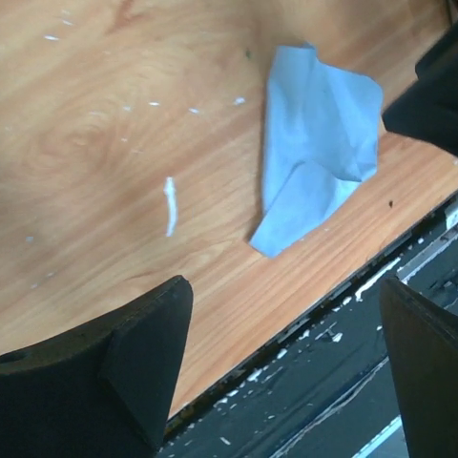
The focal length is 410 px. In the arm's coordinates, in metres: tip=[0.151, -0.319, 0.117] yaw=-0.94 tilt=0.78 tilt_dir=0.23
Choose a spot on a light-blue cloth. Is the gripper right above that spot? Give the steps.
Light-blue cloth: at (323, 99)
Spot straight below the gripper: (221, 235)
Gap right in the image ≈ 0.061 m
Gap up in the image ≈ 0.080 m
Image right, in the arm's axes = (cos(yaw), sin(yaw)) = (cos(-0.94), sin(-0.94)) = (0.590, -0.808)
Image up, in the arm's axes = (-sin(yaw), cos(yaw)) = (0.808, 0.590)
Move = gap right * image right + gap up * image up = 0.061 * (0.590, -0.808) + 0.080 * (0.808, 0.590) = (0.101, -0.002) m
Goal = tip + move = (0.151, -0.319) + (0.101, -0.002) = (0.252, -0.321) m
Length of the move = sqrt(0.101^2 + (-0.002)^2) = 0.101 m
Lined up (within 0.02 m)? 0.101 >= 0.02, so no
